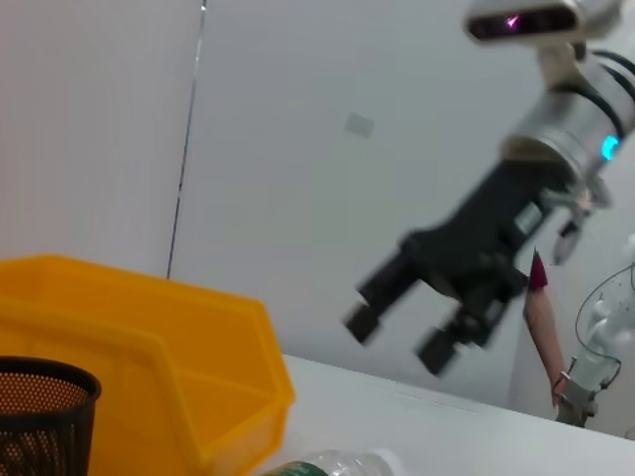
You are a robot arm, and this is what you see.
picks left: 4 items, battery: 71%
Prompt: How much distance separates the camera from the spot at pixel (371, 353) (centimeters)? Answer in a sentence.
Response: In camera coordinates, the spot at pixel (371, 353) has a depth of 88.8 centimeters.

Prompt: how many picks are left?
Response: There are 4 items left to pick.

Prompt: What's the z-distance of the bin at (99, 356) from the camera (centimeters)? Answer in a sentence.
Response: The bin at (99, 356) appears at a camera distance of 45.8 centimeters.

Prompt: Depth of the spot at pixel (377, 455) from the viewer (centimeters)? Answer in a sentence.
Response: Looking through the camera, the spot at pixel (377, 455) is about 54.7 centimeters away.

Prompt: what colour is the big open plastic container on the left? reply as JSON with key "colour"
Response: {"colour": "orange-yellow"}

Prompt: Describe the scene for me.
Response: A robot arm with a dark two-fingered gripper reaches in from the upper right over a white table. A yellow-orange bin and a black mesh holder are on the left, with a clear plastic item at the bottom. Behind are pale panels, and part of a person's arm and some white equipment show at the right.

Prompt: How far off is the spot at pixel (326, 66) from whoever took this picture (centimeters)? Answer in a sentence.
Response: Looking through the camera, the spot at pixel (326, 66) is about 88.3 centimeters away.

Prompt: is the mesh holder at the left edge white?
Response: No, it's black.

